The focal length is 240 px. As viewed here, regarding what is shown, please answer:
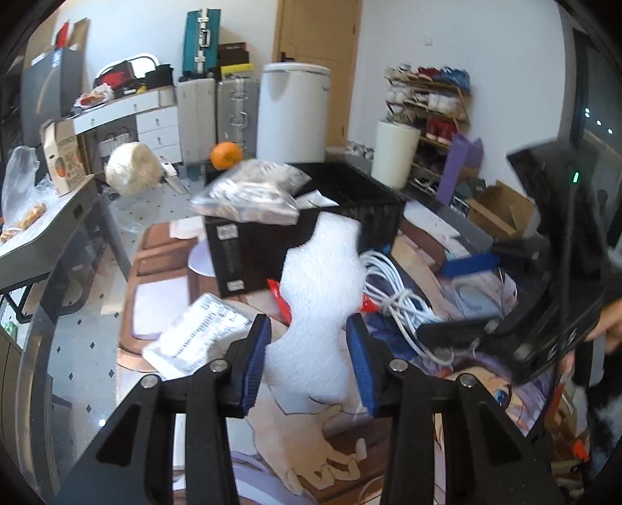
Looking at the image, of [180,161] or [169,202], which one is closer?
[169,202]

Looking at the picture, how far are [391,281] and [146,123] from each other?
197.5 centimetres

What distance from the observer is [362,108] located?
2151 millimetres

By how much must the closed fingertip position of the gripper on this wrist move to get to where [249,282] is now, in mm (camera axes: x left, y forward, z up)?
(50, 62, 14)

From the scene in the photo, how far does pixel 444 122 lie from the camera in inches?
47.61

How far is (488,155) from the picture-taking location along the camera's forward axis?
115.4 cm

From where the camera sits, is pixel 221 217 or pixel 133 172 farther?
pixel 133 172

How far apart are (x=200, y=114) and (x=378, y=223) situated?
71.76 inches

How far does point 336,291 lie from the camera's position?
0.105m

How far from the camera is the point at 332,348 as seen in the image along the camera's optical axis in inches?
3.63

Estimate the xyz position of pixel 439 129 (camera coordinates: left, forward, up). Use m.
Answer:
(-0.858, 1.250, 0.858)

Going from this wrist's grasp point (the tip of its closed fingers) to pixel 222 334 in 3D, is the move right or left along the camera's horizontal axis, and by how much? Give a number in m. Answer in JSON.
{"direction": "left", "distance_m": 0.057}

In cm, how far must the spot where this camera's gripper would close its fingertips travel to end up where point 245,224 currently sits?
7.7

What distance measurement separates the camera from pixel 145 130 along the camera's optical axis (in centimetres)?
130.0

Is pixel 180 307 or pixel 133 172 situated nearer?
pixel 180 307

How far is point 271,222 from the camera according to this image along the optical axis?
0.158 meters

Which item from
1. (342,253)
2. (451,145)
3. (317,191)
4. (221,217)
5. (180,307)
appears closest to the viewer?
(342,253)

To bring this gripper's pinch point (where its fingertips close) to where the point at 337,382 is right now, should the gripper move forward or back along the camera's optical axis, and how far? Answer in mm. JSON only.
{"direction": "back", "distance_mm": 41}

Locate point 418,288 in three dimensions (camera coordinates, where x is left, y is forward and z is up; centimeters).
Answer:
(-10.8, 22.0, -3.1)

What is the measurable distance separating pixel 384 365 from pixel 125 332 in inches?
7.61

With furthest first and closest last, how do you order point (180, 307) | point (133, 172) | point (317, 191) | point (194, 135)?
point (194, 135) → point (133, 172) → point (317, 191) → point (180, 307)

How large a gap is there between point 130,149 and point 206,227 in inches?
14.04

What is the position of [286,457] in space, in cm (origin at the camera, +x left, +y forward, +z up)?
(1.3, 10.0, -11.3)

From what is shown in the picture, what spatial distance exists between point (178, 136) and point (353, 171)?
180.1 cm

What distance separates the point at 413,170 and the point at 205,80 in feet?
5.758

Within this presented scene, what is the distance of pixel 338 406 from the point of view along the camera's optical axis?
129 mm

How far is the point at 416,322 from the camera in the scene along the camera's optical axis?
16.1cm
